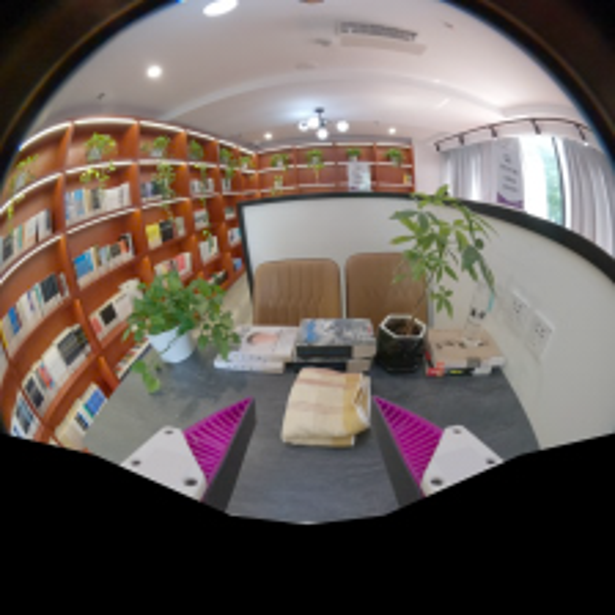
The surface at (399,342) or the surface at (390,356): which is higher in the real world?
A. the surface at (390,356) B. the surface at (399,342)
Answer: B
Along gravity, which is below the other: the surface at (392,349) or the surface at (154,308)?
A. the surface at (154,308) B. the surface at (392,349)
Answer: B
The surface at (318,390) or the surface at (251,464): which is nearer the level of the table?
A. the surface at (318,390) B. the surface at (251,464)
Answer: B
